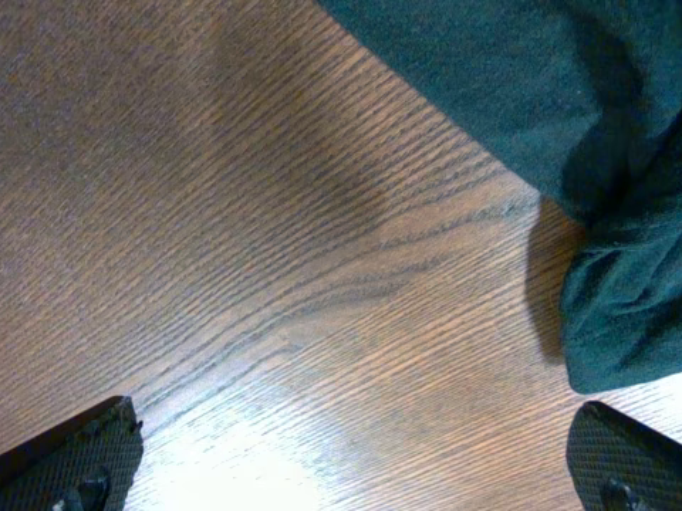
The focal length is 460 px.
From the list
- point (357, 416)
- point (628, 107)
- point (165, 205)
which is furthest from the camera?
point (357, 416)

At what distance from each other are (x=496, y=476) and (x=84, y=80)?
20.9 cm

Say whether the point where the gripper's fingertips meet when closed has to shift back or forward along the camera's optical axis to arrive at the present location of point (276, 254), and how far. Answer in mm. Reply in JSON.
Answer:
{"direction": "forward", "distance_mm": 65}

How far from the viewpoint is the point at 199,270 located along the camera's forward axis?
0.546 ft

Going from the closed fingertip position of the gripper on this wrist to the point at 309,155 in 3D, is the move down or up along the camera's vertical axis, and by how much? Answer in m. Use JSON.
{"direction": "up", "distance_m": 0.066}

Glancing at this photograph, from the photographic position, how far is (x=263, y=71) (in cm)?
13.6

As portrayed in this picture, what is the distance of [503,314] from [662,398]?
0.07 metres

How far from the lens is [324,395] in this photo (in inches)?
7.13

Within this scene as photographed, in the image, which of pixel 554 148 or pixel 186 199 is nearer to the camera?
pixel 554 148

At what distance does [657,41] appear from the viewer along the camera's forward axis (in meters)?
0.10

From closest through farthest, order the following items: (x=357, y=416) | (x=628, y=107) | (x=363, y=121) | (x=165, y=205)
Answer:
(x=628, y=107), (x=363, y=121), (x=165, y=205), (x=357, y=416)

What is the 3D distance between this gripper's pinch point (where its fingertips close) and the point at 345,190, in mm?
76

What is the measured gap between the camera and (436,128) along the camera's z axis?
136 mm

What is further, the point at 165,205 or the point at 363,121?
the point at 165,205

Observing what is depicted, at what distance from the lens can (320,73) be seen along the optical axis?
0.13 metres

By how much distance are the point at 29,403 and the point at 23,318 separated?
4.6 cm

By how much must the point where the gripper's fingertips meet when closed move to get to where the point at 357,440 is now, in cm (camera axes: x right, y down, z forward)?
(0.4, 4.1, 9.4)

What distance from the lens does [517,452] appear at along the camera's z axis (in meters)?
0.18

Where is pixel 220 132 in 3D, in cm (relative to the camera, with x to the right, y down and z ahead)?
(-3.8, -3.9, 14.6)

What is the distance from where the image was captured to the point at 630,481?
0.242ft

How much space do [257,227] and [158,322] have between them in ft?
0.19

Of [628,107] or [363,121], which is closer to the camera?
[628,107]

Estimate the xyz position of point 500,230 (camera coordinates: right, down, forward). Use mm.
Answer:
(51, -8, 145)

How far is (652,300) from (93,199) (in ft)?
0.61

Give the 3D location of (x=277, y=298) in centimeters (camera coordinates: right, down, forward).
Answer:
(-2.3, 1.6, 16.7)

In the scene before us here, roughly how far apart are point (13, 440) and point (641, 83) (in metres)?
0.28

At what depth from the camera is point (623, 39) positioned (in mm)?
104
